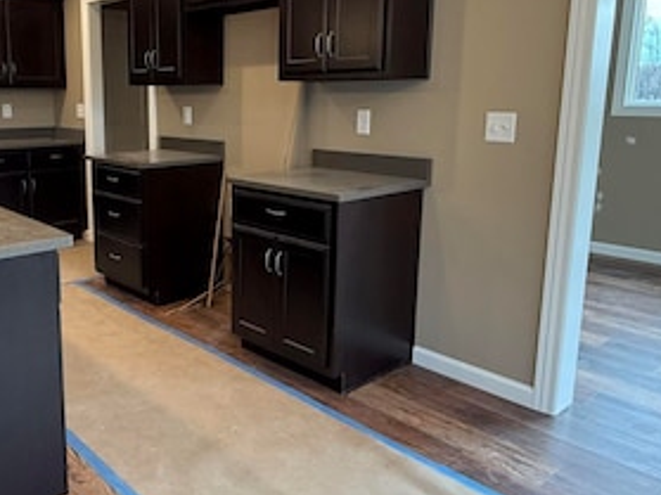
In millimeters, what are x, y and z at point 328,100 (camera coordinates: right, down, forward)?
(-42, -815, 3322)

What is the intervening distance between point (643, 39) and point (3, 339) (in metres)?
5.42

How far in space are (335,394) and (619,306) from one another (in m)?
2.33

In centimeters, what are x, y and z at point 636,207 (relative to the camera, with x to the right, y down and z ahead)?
(235, -36, 539)

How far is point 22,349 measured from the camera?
63.4 inches

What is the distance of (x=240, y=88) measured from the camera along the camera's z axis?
12.5ft

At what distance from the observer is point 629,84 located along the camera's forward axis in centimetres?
540

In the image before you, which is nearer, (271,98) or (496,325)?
(496,325)

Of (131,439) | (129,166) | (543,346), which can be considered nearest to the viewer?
(131,439)

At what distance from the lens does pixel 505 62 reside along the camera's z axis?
2.70 metres

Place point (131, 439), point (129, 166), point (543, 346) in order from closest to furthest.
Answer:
point (131, 439) < point (543, 346) < point (129, 166)

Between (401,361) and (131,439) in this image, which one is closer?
(131,439)

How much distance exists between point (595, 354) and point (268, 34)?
2498 millimetres

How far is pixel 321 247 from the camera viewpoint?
8.81ft

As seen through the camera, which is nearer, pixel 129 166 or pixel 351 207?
pixel 351 207

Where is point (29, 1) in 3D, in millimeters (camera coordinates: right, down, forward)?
(-2648, -2171, 4788)

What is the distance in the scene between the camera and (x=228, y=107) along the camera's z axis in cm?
392

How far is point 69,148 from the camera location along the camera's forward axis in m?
5.05

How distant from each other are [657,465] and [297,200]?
64.9 inches

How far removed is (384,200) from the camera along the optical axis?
2843 mm

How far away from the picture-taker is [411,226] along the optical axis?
3.03m

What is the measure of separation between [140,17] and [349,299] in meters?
2.42

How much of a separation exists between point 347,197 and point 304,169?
850 mm
